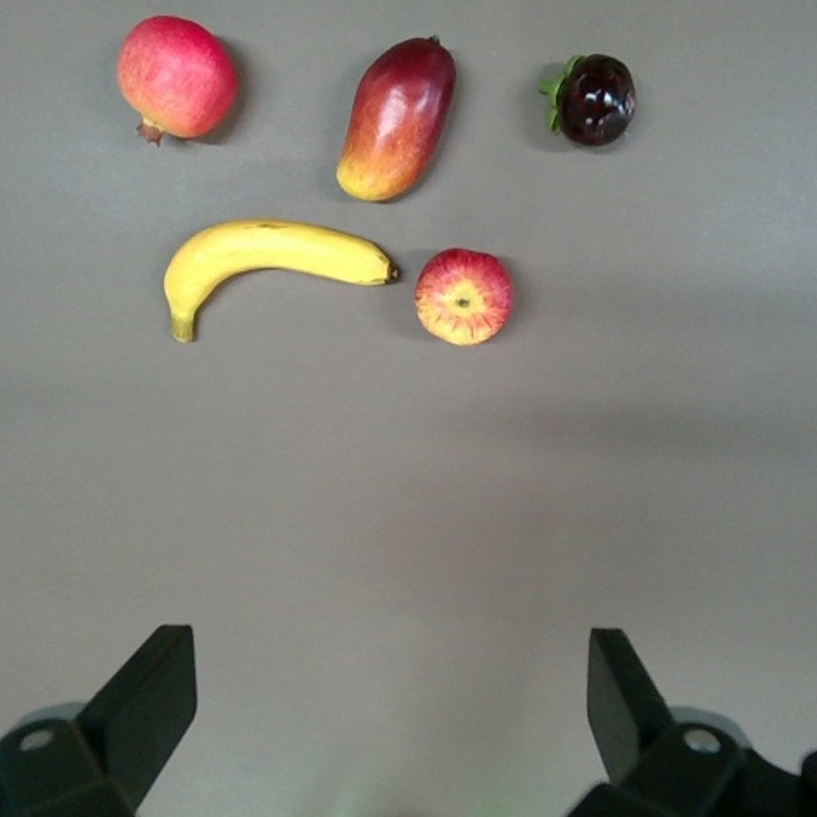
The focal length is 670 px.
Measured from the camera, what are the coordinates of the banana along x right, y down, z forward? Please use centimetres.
(-15.7, -12.5, 51.5)
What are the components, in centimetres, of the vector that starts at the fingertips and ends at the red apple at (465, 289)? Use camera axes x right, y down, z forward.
(3.3, -15.1, 32.8)
